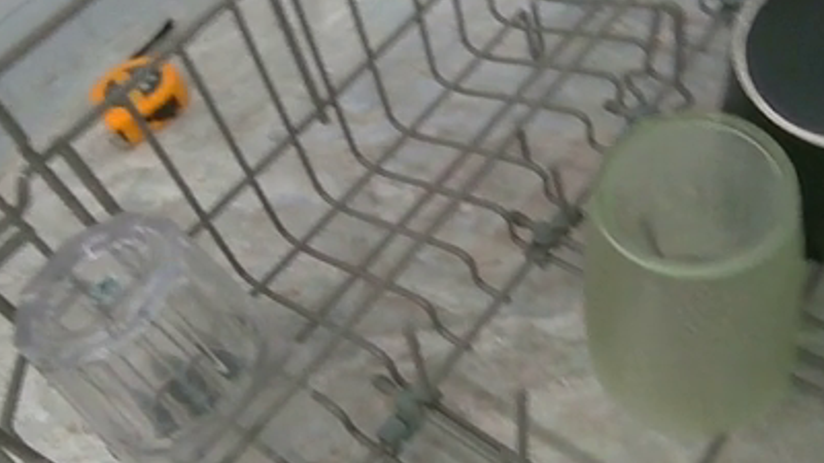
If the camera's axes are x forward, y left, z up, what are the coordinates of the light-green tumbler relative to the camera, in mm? (222, -73, -11)
